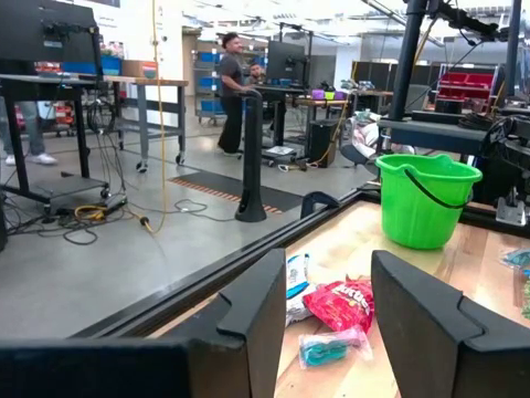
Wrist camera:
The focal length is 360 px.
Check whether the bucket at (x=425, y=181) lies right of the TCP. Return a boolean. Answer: true
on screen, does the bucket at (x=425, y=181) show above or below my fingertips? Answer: In the camera image, the bucket at (x=425, y=181) is above the fingertips.
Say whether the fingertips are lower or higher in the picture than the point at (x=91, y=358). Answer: The fingertips are higher in the picture.
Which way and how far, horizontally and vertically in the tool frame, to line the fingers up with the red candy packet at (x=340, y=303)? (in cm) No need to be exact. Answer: Shift 3 cm to the right and 18 cm down.
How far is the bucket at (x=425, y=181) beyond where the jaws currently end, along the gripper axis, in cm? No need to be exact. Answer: Close to 40 cm.
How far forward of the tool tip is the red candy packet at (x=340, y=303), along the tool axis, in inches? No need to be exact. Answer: Looks like 9 in.
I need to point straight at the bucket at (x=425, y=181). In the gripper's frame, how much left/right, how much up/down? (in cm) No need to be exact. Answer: Aligning the claw with the bucket at (x=425, y=181) in the gripper's frame takes 17 cm to the right and 9 cm down.
